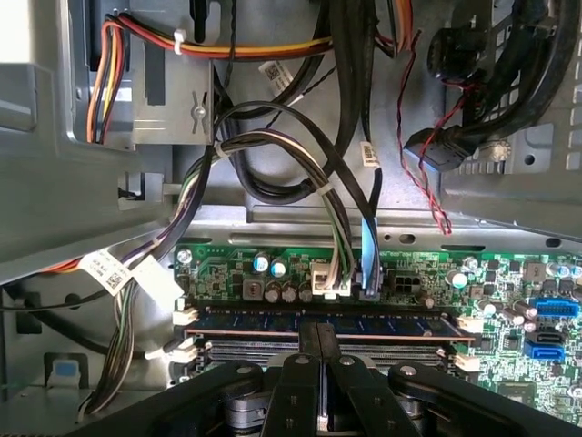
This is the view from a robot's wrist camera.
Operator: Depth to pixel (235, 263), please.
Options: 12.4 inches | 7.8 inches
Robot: 7.8 inches
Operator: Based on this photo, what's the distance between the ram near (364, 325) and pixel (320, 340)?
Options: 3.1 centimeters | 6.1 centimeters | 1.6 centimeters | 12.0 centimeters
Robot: 6.1 centimeters
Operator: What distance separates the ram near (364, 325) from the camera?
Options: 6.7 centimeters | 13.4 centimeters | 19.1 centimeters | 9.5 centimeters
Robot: 19.1 centimeters
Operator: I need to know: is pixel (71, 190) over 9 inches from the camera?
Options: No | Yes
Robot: No
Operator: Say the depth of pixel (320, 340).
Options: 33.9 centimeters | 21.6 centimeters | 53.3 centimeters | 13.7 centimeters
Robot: 13.7 centimeters
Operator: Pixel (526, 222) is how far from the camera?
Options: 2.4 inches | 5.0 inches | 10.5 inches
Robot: 5.0 inches
